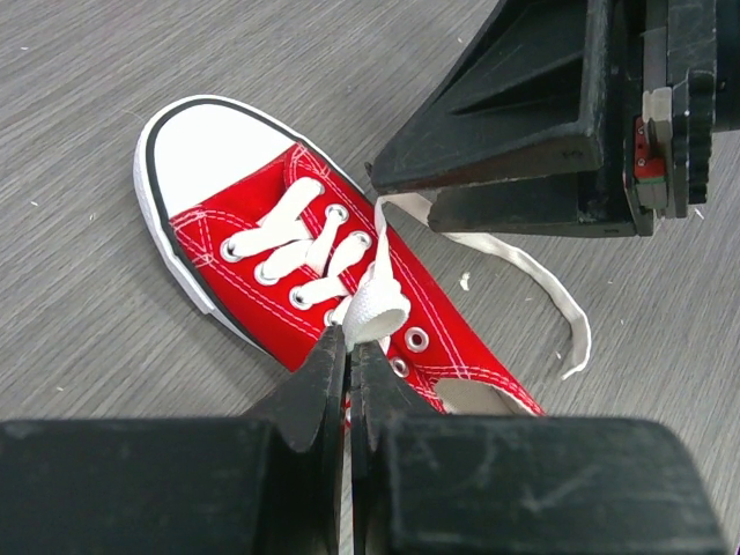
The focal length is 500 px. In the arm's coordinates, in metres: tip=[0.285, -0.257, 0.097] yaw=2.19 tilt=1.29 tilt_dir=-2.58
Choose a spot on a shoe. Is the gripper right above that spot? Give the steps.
Shoe: pixel (288, 263)
Spot straight below the gripper: (306, 392)
Error right in the image ~ -0.015 m
Error up in the image ~ 0.040 m
Image right, in the arm's axes = (cos(yaw), sin(yaw)) = (cos(2.19), sin(2.19)) = (-0.580, 0.814)
Image up, in the arm's axes = (-sin(yaw), cos(yaw)) = (-0.814, -0.580)
Move = error right * image right + error up * image up = -0.015 * (-0.580, 0.814) + 0.040 * (-0.814, -0.580) = (-0.024, -0.035) m
Goal = tip + move = (0.285, -0.257) + (-0.024, -0.035) = (0.261, -0.292) m
Distance to move = sqrt((-0.024)**2 + (-0.035)**2) = 0.042 m
Lined up (within 0.02 m)? 0.042 >= 0.02, so no
